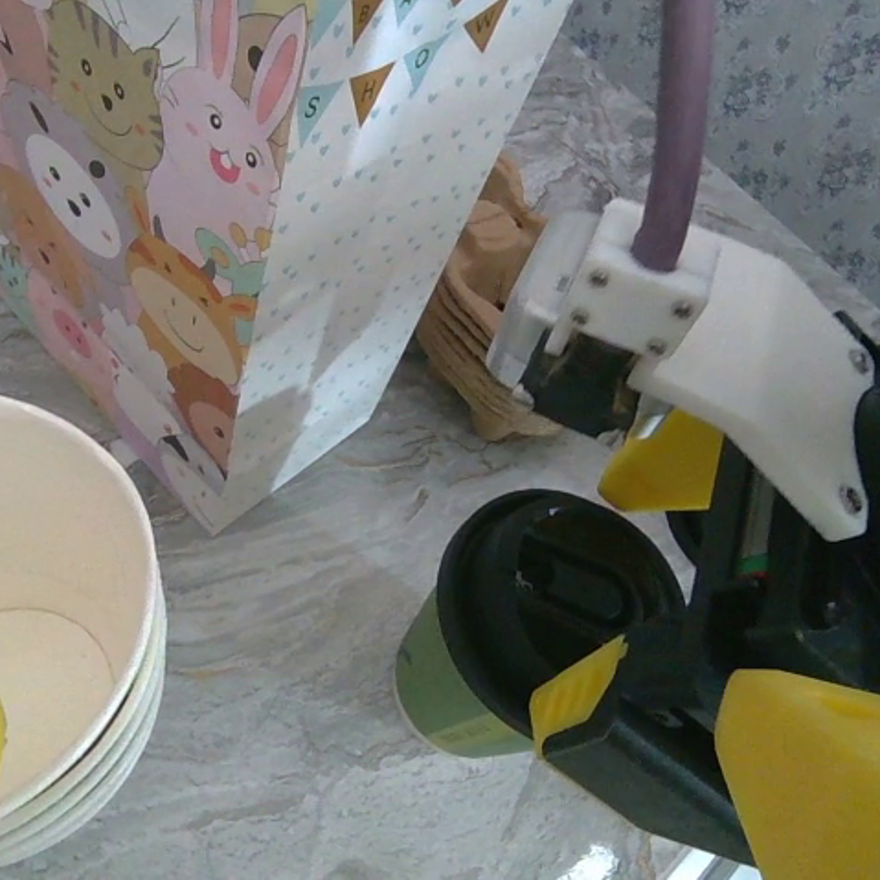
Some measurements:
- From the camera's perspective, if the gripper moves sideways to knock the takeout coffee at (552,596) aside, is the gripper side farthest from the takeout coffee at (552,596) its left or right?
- left
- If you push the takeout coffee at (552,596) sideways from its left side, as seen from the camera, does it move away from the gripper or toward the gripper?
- away from the gripper
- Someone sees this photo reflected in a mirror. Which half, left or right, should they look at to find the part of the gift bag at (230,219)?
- right
